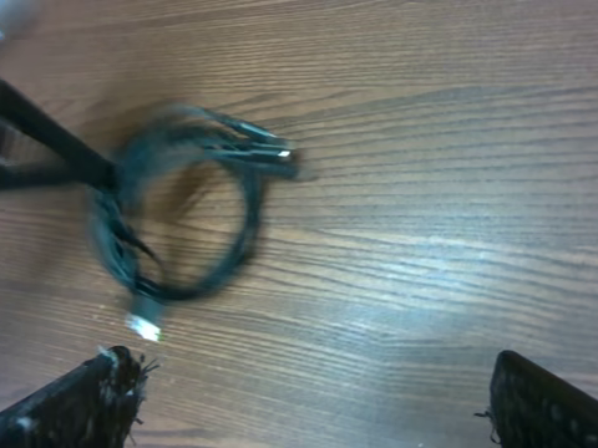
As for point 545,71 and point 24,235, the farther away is point 24,235.
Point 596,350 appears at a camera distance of 24.4 cm.
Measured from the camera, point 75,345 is 37.1 cm away.
